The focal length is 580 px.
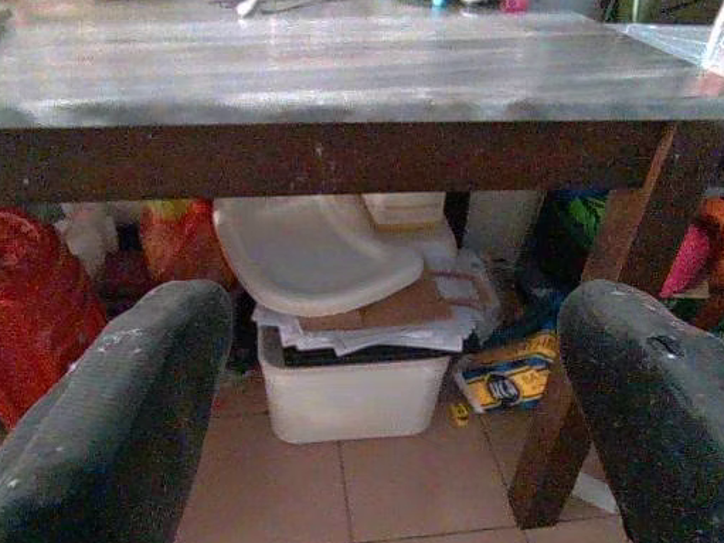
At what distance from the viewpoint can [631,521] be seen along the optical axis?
0.078m

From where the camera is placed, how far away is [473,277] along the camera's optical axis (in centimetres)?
103.2

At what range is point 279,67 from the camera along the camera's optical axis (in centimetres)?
49.6

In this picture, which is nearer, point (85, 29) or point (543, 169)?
point (543, 169)

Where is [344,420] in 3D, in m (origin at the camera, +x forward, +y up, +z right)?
(0.989, -0.258, -0.030)

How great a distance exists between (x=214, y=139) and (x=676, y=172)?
0.411 metres

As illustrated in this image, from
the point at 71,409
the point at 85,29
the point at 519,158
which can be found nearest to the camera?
the point at 71,409

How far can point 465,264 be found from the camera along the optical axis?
105.4 centimetres

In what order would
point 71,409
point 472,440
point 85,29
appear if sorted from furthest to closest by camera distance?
point 472,440, point 85,29, point 71,409

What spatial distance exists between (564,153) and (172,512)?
480 millimetres

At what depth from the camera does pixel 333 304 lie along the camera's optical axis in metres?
0.913

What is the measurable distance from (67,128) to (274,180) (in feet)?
0.513

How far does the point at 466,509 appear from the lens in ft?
3.070

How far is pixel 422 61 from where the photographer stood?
1.731 ft

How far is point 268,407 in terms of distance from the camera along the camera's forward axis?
1.063m

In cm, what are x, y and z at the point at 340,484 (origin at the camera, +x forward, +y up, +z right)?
(95.5, -35.7, -3.6)

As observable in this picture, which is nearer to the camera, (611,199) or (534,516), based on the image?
(611,199)

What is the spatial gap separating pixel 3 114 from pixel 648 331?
0.450 metres

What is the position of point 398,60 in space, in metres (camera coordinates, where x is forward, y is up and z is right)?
(0.528, 0.194, 0.034)

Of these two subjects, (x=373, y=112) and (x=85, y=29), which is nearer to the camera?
(x=373, y=112)

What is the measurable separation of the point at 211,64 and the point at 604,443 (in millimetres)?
488

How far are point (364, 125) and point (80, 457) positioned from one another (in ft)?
1.331

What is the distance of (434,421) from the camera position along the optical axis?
1.065 meters
